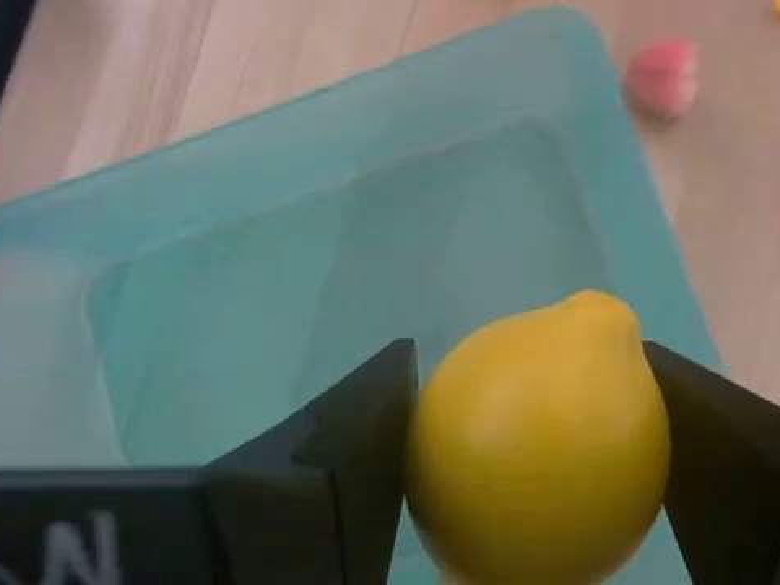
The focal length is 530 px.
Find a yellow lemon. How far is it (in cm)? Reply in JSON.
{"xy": [540, 437], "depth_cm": 7.3}
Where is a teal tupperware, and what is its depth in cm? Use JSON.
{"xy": [244, 309], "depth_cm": 23.5}
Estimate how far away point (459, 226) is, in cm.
23.2
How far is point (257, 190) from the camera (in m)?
0.239
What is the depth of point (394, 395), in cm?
8.4
